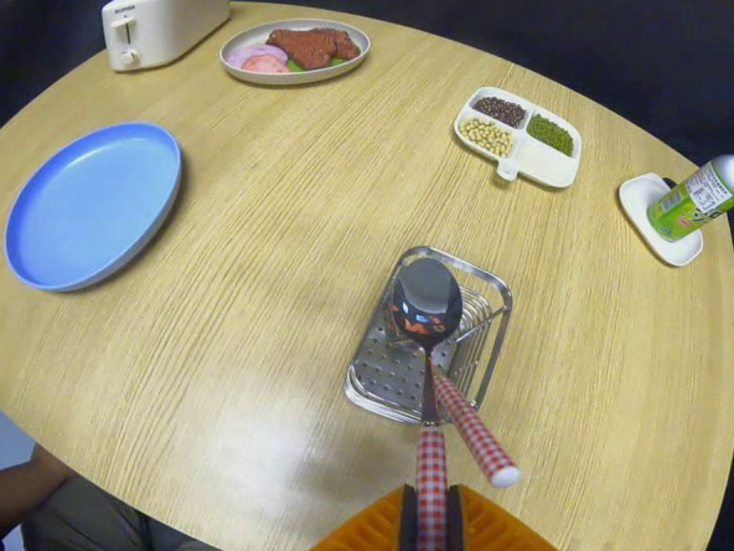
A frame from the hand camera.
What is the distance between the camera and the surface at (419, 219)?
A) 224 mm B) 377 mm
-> B
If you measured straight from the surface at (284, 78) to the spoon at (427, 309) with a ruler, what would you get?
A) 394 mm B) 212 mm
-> A
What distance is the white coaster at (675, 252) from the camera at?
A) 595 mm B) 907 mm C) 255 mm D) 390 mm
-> D
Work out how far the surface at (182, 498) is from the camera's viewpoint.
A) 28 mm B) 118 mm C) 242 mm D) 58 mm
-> C
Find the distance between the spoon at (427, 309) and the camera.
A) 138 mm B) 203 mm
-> B
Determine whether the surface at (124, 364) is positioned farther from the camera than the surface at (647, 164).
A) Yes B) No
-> B
